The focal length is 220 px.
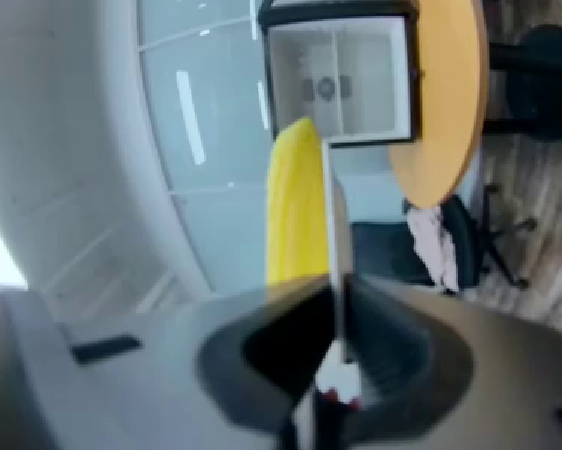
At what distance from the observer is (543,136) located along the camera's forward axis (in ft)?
1.67

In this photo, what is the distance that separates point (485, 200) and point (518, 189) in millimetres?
210

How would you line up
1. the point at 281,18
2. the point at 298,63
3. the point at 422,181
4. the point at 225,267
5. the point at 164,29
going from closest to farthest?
1. the point at 281,18
2. the point at 422,181
3. the point at 298,63
4. the point at 164,29
5. the point at 225,267

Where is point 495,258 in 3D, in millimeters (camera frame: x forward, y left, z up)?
(918, -1152, -264)

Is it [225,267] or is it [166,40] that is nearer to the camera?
[166,40]

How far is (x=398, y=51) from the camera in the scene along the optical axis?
463 mm

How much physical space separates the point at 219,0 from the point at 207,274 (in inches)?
82.16

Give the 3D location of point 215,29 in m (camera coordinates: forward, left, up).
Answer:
(1.018, 0.456, 1.093)

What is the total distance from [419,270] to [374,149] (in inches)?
32.87

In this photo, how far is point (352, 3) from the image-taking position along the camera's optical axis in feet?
1.26

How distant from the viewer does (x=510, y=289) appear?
933 mm

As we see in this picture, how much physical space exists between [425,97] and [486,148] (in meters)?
0.98

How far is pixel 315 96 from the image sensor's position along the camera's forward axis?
73.1 cm

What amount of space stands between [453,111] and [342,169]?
950mm

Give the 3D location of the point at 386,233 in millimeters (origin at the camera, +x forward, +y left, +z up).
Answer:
(1367, -675, -75)

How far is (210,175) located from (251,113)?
0.53 m

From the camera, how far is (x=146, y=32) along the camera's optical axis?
43.76 inches

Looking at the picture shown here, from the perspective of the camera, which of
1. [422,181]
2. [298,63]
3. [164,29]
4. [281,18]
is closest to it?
[281,18]

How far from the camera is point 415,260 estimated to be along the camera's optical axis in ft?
4.24

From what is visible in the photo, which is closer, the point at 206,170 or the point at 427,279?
the point at 427,279

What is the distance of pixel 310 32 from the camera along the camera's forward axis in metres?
0.51

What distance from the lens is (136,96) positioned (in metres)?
1.37

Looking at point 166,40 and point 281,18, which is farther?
point 166,40
